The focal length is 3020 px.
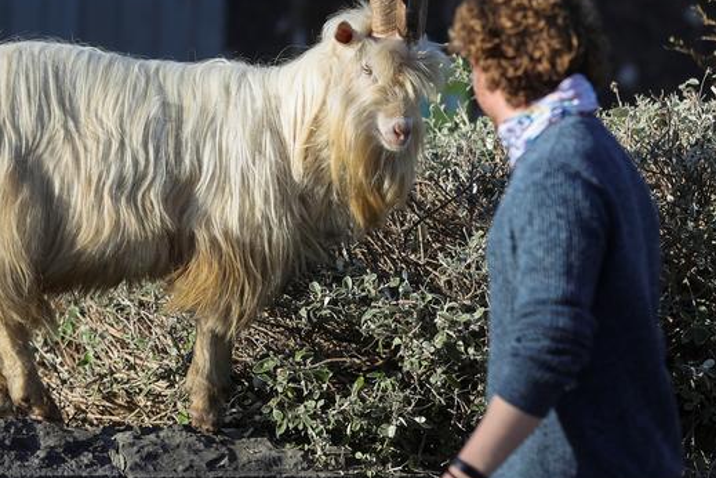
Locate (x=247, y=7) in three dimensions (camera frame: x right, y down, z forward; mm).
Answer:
(-723, -1513, 19743)

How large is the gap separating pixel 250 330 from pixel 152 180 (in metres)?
1.07

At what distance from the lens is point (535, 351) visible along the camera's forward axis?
5.29 m

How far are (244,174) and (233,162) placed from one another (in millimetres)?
51

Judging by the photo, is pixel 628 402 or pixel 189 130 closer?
pixel 628 402

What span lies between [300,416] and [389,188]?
78 centimetres

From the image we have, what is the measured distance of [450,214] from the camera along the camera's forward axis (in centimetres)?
1000

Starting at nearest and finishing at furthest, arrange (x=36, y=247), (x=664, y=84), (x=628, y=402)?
1. (x=628, y=402)
2. (x=36, y=247)
3. (x=664, y=84)

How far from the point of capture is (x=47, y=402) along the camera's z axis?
956 centimetres

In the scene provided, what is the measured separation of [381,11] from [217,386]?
1.38 metres

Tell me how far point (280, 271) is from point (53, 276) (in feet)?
2.31

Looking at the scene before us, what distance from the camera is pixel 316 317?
9562mm

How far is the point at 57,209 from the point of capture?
9041mm

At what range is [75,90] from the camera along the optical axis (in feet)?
30.2

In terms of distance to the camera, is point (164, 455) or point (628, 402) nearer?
point (628, 402)

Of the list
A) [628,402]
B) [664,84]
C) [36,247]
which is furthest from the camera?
[664,84]

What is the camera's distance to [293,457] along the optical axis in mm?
9313

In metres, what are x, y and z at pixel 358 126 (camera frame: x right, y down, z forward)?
(0.00, -0.34, 9.01)

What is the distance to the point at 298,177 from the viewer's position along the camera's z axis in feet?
30.2

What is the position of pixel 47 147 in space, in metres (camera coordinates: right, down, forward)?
(-0.93, -0.28, 9.06)

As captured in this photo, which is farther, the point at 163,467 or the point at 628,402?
the point at 163,467

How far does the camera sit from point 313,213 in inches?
368

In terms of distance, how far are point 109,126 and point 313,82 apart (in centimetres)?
64
